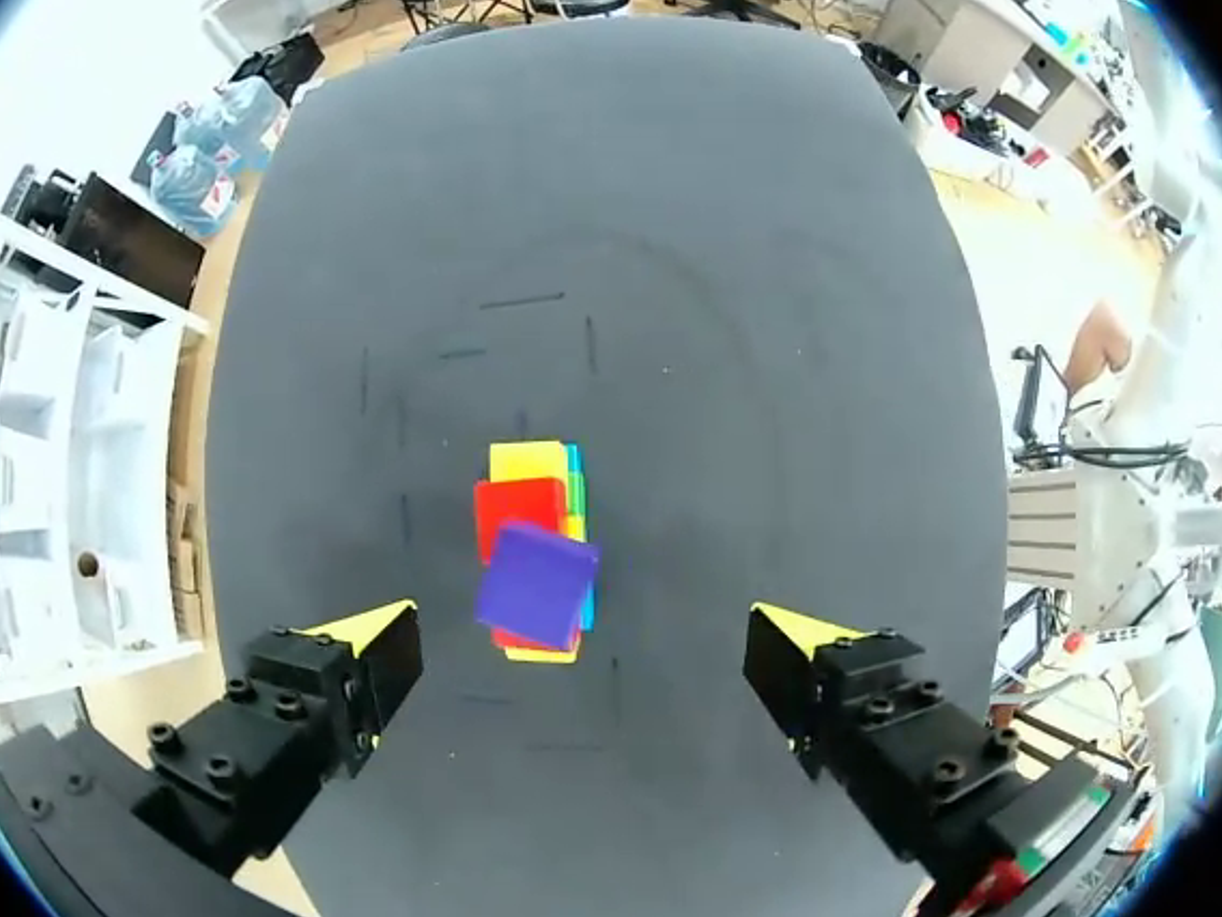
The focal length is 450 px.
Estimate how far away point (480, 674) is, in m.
0.264
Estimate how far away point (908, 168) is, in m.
0.288
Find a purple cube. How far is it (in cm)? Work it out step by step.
Pixel: (538, 580)
Endpoints: (489, 568), (585, 600)
Apparent span = sqrt((585 - 489)^2 + (600 - 568)^2) = 101 px
Real span: about 3.3 cm
Distance from the camera = focal length * real span / apparent span = 450 * 3.3 / 101 = 14.7 cm
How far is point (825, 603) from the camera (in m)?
0.253
